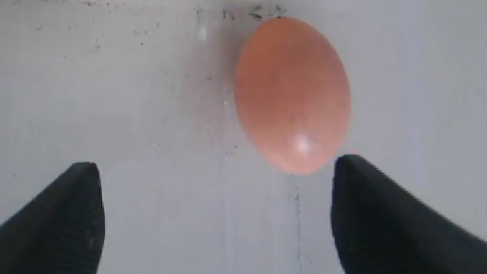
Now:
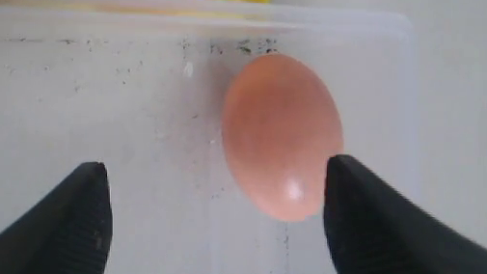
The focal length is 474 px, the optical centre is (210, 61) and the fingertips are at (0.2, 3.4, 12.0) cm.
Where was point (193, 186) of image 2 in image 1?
[207, 144]
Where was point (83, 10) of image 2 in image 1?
out of view
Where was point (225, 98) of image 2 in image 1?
[237, 58]
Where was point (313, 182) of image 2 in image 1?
[321, 136]
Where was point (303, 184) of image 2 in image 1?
[311, 138]
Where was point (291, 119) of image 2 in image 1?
[300, 77]
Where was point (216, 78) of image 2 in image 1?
[229, 42]
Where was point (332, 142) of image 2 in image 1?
[339, 100]
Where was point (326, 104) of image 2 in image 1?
[334, 64]
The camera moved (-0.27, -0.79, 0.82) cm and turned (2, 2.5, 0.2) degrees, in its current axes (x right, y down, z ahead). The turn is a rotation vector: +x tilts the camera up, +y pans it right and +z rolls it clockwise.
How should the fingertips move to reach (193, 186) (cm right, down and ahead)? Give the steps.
In image 1: (207, 144)
Lens distortion: small
With the camera's turn undone = (207, 144) rotated by (-2, -2.5, -0.2) degrees = (187, 161)
Disparity in y = 161 − 186 = -25 px
Pixels from centre = 161 − 61 = 100 px
Depth = (focal length × move down − pixels from centre × move ahead) / disparity = (474 × (-0.79) − 100 × 0.82) / (-25) = (-374.46 − 82) / (-25) = -456.46 / (-25) = 18.3 cm
Right of the camera = (x − centre x) × depth / focal length = (193 − 210) × 18.3 / 474 = -0.7 cm
Down from the camera = (y − centre y) × depth / focal length = (186 − 61) × 18.3 / 474 = 4.8 cm
Offset = (right, down, depth) − fingertips = (-0.7, 4.8, 18.3) − (0.2, 3.4, 12.0) = (-0.9, 1.4, 6.3) cm
Is that point where the fingertips would close? no
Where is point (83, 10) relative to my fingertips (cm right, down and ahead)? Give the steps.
In image 1: out of view, so can't triangulate
Depth ≈ 10.1 cm
Right of the camera = (x − centre x) × depth / focal length = (83 − 210) × 10.1 / 474 = -2.7 cm
Down from the camera = (y − centre y) × depth / focal length = (10 − 61) × 10.1 / 474 = -1.1 cm
Offset = (right, down, depth) − fingertips = (-2.7, -1.1, 10.1) − (0.2, 3.4, 12.0) = (-2.9, -4.5, -1.9) cm
Is that point where the fingertips would close? no
